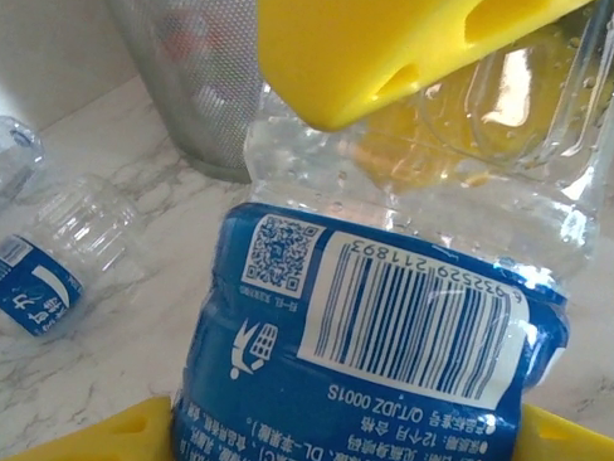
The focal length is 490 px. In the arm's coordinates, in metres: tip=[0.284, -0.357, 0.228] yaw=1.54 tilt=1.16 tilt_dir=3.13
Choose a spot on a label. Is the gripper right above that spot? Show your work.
Label: at (351, 359)
Going straight down, the gripper lands at: (341, 435)
Error right in the image ~ 0.004 m
Error up in the image ~ -0.002 m
Image right, in the arm's axes = (cos(yaw), sin(yaw)) = (cos(1.54), sin(1.54)) = (0.031, 1.000)
Image up, in the arm's axes = (-sin(yaw), cos(yaw)) = (-1.000, 0.031)
Move = error right * image right + error up * image up = 0.004 * (0.031, 1.000) + (-0.002) * (-1.000, 0.031) = (0.002, 0.004) m
Goal = tip + move = (0.284, -0.357) + (0.002, 0.004) = (0.286, -0.353) m
Length of the move = sqrt(0.002**2 + 0.004**2) = 0.004 m
Lined up (within 0.02 m)? 0.004 < 0.02, so yes
